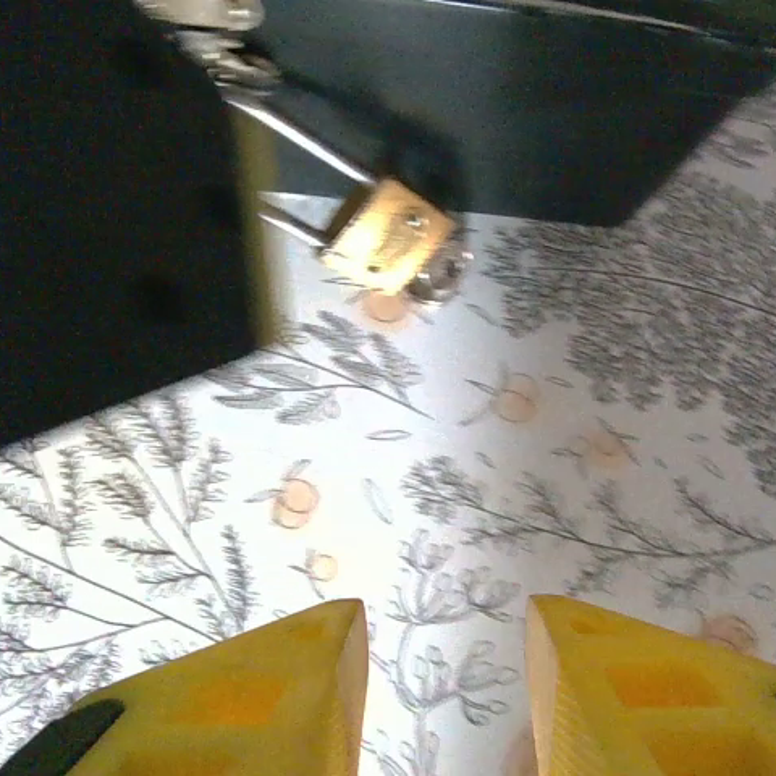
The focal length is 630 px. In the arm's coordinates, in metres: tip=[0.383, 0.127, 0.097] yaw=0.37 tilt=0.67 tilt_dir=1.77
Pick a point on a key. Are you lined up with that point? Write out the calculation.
Key: pixel (443, 286)
Spot straight below the gripper: (404, 582)
Error right in the picture ≈ 0.012 m
Error up in the picture ≈ 0.086 m
Picture right, in the arm's axes = (cos(yaw), sin(yaw)) = (cos(0.37), sin(0.37)) = (0.932, 0.362)
Picture up, in the arm's axes = (-sin(yaw), cos(yaw)) = (-0.362, 0.932)
Move = error right * picture right + error up * picture up = 0.012 * (0.932, 0.362) + 0.086 * (-0.362, 0.932) = (-0.020, 0.084) m
Goal = tip + move = (0.383, 0.127) + (-0.020, 0.084) = (0.363, 0.211) m
Distance to move = sqrt((-0.020)^2 + 0.084^2) = 0.086 m
Lined up (within 0.02 m)? 0.086 >= 0.02, so no
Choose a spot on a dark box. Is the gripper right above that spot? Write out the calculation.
Dark box: pixel (565, 97)
Spot straight below the gripper: (404, 582)
Error right in the picture ≈ 0.032 m
Error up in the picture ≈ 0.107 m
Picture right, in the arm's axes = (cos(yaw), sin(yaw)) = (cos(0.37), sin(0.37)) = (0.932, 0.362)
Picture up, in the arm's axes = (-sin(yaw), cos(yaw)) = (-0.362, 0.932)
Move = error right * picture right + error up * picture up = 0.032 * (0.932, 0.362) + 0.107 * (-0.362, 0.932) = (-0.009, 0.111) m
Goal = tip + move = (0.383, 0.127) + (-0.009, 0.111) = (0.374, 0.238) m
Distance to move = sqrt((-0.009)^2 + 0.111^2) = 0.111 m
Lined up (within 0.02 m)? 0.111 >= 0.02, so no
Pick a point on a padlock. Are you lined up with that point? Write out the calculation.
Padlock: pixel (388, 231)
Spot straight below the gripper: (404, 582)
Error right in the picture ≈ -0.005 m
Error up in the picture ≈ 0.091 m
Picture right, in the arm's axes = (cos(yaw), sin(yaw)) = (cos(0.37), sin(0.37)) = (0.932, 0.362)
Picture up, in the arm's axes = (-sin(yaw), cos(yaw)) = (-0.362, 0.932)
Move = error right * picture right + error up * picture up = -0.005 * (0.932, 0.362) + 0.091 * (-0.362, 0.932) = (-0.038, 0.083) m
Goal = tip + move = (0.383, 0.127) + (-0.038, 0.083) = (0.345, 0.210) m
Distance to move = sqrt((-0.038)^2 + 0.083^2) = 0.091 m
Lined up (within 0.02 m)? 0.091 >= 0.02, so no
